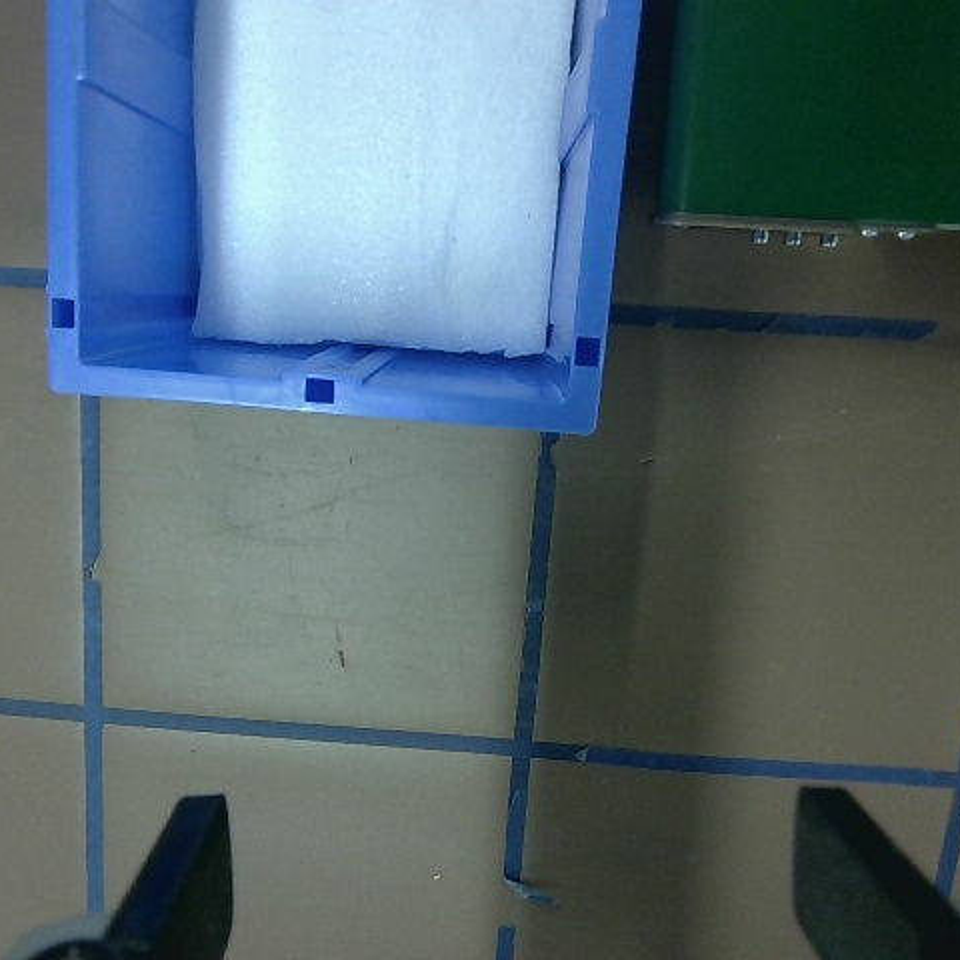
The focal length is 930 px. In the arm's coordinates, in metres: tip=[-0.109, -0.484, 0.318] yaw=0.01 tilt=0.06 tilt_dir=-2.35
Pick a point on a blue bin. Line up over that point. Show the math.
Blue bin: at (123, 171)
Spot straight below the gripper: (489, 494)
Gap right in the image ≈ -0.141 m
Gap up in the image ≈ 0.148 m
Image right, in the arm's axes = (cos(yaw), sin(yaw)) = (cos(0.01), sin(0.01)) = (1.000, 0.010)
Image up, in the arm's axes = (-sin(yaw), cos(yaw)) = (-0.010, 1.000)
Move = gap right · image right + gap up · image up = -0.141 · (1.000, 0.010) + 0.148 · (-0.010, 1.000) = (-0.142, 0.147) m
New position = tip + move = (-0.109, -0.484) + (-0.142, 0.147) = (-0.251, -0.337) m
Distance to move = √((-0.142)² + 0.147²) = 0.204 m
Lined up already (within 0.02 m)? 0.204 ≥ 0.02, so no
